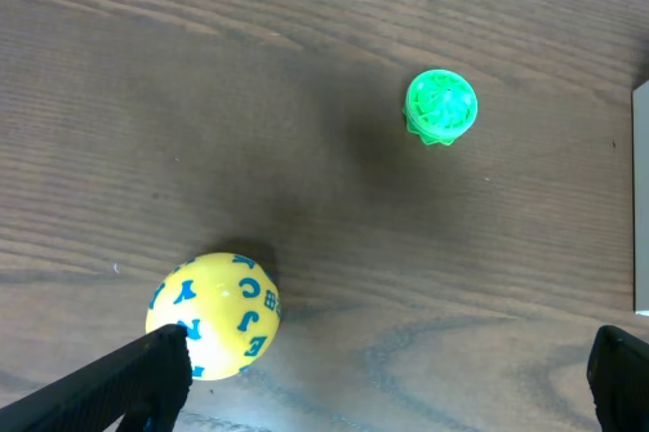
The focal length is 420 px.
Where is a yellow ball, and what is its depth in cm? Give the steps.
Pixel: (216, 297)
Edge pixels: (174, 270), (261, 355)
Span in pixels = √((261 − 174)² + (355 − 270)²) = 122 px
Real span ≈ 6.1 cm
Distance = focal length × real span ÷ span in pixels = 420 × 6.1 ÷ 122 = 21.0 cm
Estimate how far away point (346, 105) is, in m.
0.308
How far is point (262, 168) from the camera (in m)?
0.285
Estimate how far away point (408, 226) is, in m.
0.291
